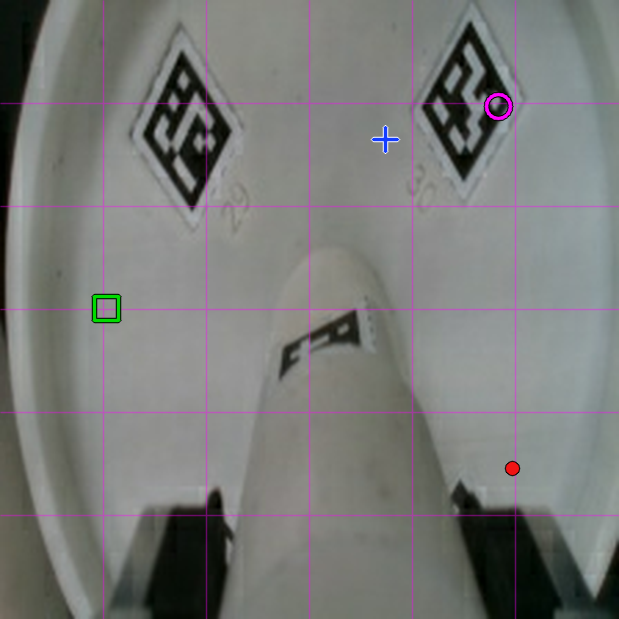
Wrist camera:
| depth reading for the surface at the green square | 146 millimeters |
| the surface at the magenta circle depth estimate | 138 millimeters |
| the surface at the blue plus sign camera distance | 139 millimeters |
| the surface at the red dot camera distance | 157 millimeters |
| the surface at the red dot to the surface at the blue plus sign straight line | 81 millimeters |
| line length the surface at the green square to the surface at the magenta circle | 133 millimeters |
